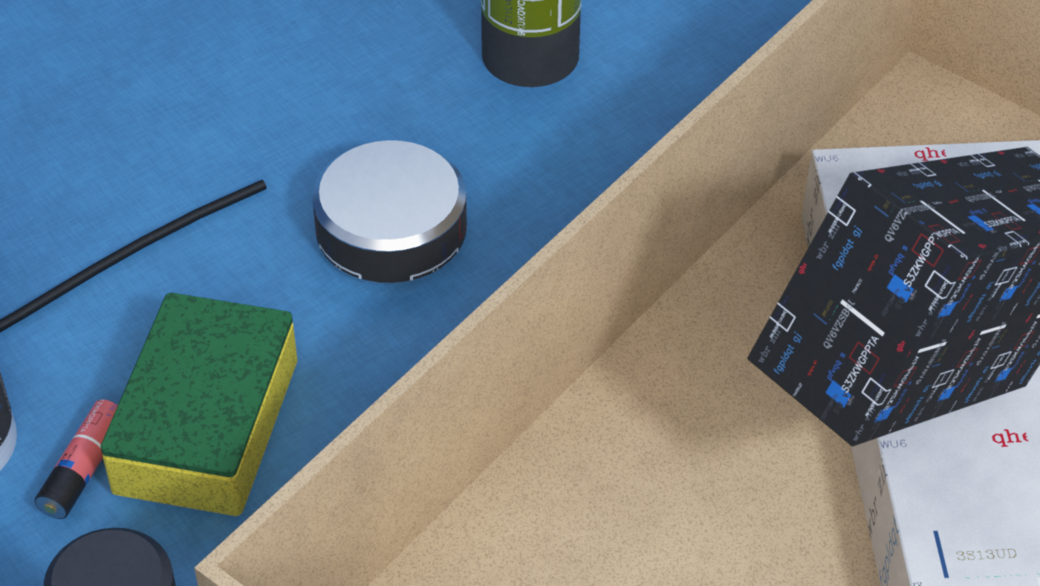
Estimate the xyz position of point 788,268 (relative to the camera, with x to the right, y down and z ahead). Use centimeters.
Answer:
(14.9, -1.3, 113.4)

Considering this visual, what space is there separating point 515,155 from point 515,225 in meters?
0.056

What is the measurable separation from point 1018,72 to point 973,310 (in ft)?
1.201

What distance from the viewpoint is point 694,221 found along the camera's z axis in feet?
3.631

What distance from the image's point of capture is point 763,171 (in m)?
1.153

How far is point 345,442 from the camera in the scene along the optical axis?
905 millimetres

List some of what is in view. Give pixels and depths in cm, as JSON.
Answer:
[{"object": "sponge", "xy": [200, 404], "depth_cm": 102.2}, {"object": "can", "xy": [390, 212], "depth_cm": 111.7}]

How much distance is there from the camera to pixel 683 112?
1.221 meters

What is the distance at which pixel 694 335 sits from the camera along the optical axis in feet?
3.613

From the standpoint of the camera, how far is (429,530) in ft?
3.332

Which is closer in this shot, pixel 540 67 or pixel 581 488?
pixel 581 488

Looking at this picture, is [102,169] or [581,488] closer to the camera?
[581,488]

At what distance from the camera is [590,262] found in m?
1.021

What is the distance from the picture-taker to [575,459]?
1.045 m

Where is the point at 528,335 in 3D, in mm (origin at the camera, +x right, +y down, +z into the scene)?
(4, 21, 1004)

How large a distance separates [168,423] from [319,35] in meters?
0.341

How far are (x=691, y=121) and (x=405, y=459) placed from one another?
23.3 cm

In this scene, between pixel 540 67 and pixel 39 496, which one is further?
pixel 540 67
